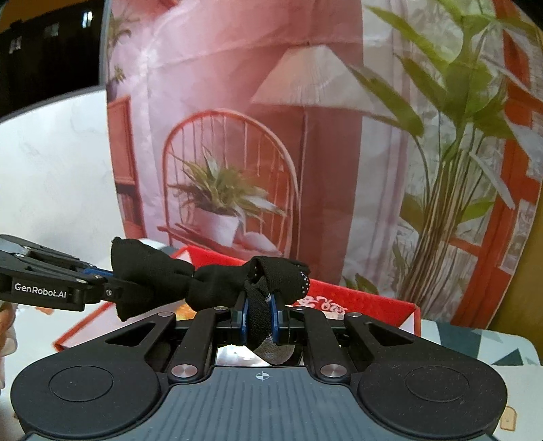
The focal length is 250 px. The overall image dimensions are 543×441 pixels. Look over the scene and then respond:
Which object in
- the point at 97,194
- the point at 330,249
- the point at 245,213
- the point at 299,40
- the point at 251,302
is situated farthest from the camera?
the point at 97,194

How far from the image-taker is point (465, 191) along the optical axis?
34.7 cm

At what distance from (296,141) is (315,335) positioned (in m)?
0.46

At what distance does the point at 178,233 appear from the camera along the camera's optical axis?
29.55 inches

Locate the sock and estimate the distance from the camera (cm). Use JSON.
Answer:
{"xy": [217, 285], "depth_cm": 14.7}

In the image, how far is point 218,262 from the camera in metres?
0.33

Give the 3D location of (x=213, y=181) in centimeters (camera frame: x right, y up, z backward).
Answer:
(-11.9, 13.6, -60.7)

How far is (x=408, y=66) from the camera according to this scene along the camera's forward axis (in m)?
0.31

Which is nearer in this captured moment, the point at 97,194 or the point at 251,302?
the point at 251,302

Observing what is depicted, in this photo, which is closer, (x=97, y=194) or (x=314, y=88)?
(x=314, y=88)

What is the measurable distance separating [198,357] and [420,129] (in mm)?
467

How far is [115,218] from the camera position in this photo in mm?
1068

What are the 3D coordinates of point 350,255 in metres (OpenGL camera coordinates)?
(0.190, -0.040, -0.525)

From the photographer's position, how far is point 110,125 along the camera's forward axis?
0.73 meters

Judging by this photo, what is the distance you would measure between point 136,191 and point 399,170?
0.78 metres

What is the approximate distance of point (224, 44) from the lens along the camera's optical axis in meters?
0.44

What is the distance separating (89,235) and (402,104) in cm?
128.3

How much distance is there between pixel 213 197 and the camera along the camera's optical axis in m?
0.63

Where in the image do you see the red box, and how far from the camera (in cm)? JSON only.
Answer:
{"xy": [356, 299], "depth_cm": 25.9}
